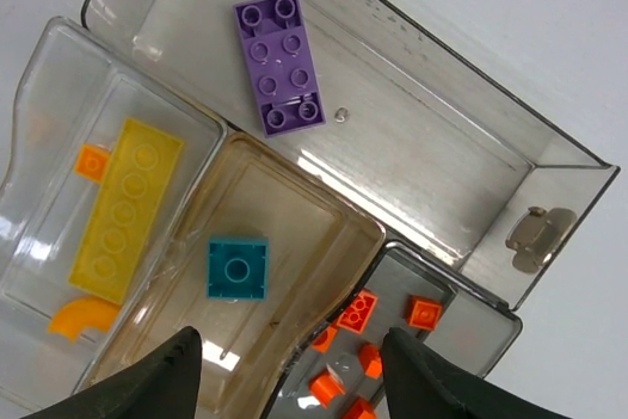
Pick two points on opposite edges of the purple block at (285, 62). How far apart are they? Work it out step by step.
Physical span ~ 3.1 cm
Edge pixels: (248, 71), (310, 57)
Span in pixels = sqrt((310 - 248)**2 + (71 - 57)**2) = 64 px
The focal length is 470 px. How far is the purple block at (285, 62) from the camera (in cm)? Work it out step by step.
Depth = focal length * physical span / span in pixels = 470 * 3.1 / 64 = 22.8 cm
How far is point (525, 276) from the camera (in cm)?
22.8
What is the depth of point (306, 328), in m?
0.236
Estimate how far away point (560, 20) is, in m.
0.248
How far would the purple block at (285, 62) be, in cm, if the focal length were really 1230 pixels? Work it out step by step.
Depth = focal length * physical span / span in pixels = 1230 * 3.1 / 64 = 59.6 cm
